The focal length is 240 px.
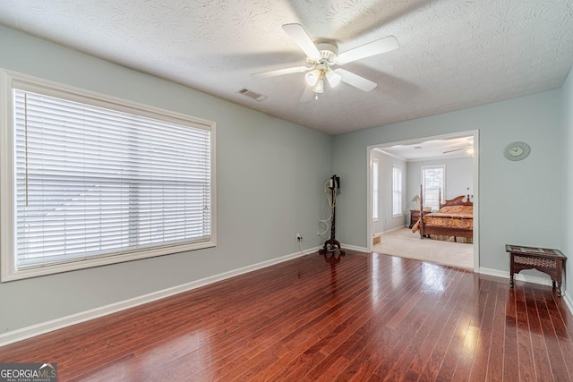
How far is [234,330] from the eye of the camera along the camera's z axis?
2135 millimetres

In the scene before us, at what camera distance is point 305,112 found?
154 inches

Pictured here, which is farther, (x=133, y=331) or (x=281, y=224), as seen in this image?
(x=281, y=224)

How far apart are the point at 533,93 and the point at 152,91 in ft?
16.2

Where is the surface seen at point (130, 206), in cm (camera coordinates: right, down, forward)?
(-173, 17, 262)

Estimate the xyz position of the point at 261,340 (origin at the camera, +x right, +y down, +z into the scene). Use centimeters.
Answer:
(-21, 126, 199)

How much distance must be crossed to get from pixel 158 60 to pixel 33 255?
2129 mm

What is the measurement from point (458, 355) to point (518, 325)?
94cm

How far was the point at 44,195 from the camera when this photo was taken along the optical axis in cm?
210

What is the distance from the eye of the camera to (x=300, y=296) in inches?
111

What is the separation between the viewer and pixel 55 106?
7.13 feet

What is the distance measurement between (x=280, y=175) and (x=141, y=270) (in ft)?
8.25

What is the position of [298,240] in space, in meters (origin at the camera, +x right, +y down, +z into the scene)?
(0.24, 0.96, 4.61)

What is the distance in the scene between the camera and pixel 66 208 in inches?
87.1

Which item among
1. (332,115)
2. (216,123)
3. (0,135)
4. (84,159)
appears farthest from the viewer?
(332,115)

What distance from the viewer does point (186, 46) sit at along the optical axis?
218cm

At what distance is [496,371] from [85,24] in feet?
13.1

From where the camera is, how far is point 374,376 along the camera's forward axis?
1.59m

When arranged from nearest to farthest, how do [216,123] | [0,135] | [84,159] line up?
[0,135], [84,159], [216,123]

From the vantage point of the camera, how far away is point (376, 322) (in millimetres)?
2254

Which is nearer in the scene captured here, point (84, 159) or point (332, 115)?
point (84, 159)

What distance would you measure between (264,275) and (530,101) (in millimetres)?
4469

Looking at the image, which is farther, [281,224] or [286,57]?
[281,224]
